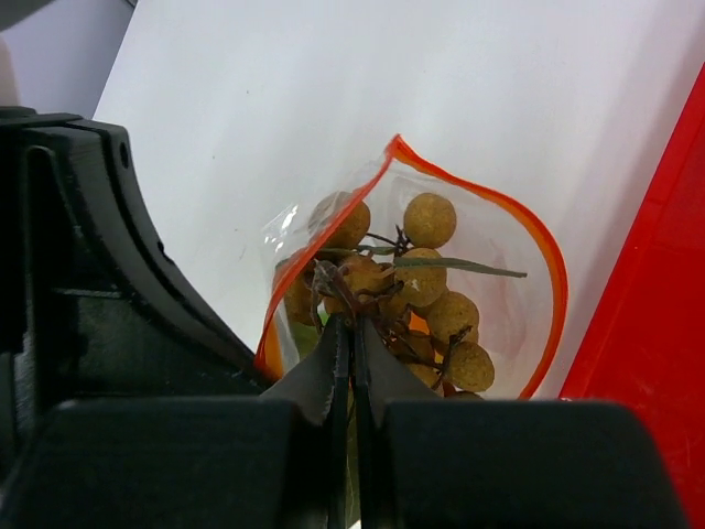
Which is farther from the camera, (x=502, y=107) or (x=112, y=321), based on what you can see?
(x=502, y=107)

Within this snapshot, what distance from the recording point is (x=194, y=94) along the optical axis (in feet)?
1.863

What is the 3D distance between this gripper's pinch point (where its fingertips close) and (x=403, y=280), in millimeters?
35

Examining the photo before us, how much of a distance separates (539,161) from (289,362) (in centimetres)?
32.7

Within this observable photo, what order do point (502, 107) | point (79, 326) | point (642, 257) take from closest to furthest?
point (79, 326)
point (642, 257)
point (502, 107)

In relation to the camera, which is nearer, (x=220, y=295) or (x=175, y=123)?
(x=220, y=295)

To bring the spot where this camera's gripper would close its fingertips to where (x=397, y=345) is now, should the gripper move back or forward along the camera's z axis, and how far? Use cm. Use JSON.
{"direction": "forward", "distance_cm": 1.9}

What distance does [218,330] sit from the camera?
0.138 metres

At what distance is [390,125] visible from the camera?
45.1 centimetres

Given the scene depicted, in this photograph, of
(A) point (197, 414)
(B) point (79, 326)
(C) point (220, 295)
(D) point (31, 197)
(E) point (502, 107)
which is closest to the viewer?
(A) point (197, 414)

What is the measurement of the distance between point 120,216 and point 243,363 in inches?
2.24

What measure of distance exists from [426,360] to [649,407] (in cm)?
24.8

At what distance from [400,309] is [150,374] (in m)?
0.093

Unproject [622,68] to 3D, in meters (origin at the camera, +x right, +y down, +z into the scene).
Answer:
(0.238, -0.179, 0.381)

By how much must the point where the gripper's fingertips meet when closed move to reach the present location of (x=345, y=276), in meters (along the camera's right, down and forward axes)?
(-0.003, -0.017, 0.012)

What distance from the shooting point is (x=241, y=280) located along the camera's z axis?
0.471 m

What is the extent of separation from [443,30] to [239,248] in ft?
1.057

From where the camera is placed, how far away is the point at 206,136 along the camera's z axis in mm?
541

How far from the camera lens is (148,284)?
4.54 inches

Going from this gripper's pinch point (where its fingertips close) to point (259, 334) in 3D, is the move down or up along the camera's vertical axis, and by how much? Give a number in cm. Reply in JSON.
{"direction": "down", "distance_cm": 4.9}

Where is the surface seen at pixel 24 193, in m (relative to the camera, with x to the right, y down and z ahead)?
(-0.072, -0.016, 0.092)

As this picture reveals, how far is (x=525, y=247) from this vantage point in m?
0.379

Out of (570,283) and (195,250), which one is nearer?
(570,283)

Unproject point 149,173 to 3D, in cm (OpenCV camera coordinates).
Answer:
(-27.2, -12.5, 56.2)

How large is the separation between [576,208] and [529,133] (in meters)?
0.084

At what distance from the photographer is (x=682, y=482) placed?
11.83 inches

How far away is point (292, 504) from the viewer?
0.040 meters
